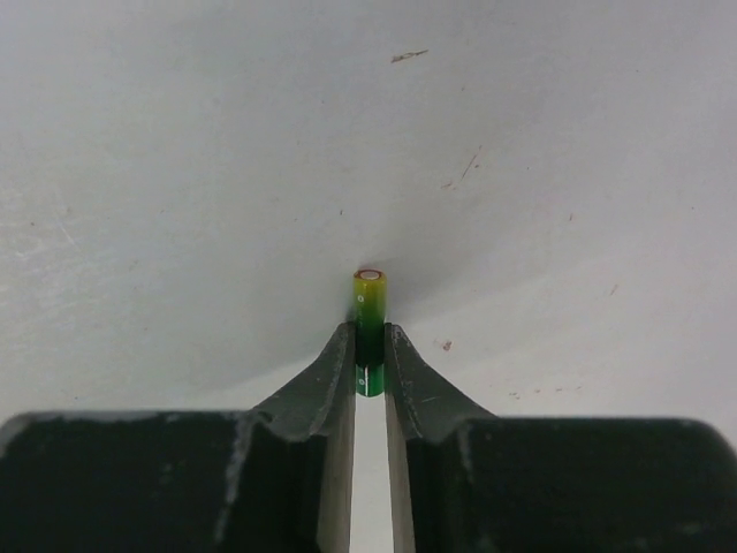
Query: Estimate the distance from the camera to the spot at pixel column 610, row 134. [inches]
Result: 6.2
Query: How far are the spot at pixel column 610, row 134 and the spot at pixel column 627, row 285 from each other in inches?
Result: 3.1
Query: For this photo, is the spot at pixel column 99, row 256 or the spot at pixel column 627, row 285 closer to the camera?
Result: spot at pixel column 99, row 256
Query: Compared with the spot at pixel column 677, row 47, is the spot at pixel column 683, row 274 closer to the camera?
Result: no
Query: Pick the nearer of the spot at pixel column 582, row 394 and the spot at pixel column 652, row 74.
Result: spot at pixel column 652, row 74
Query: Give an estimate of the distance between the spot at pixel column 582, row 394 and the spot at pixel column 99, row 256. [inches]
Result: 8.9
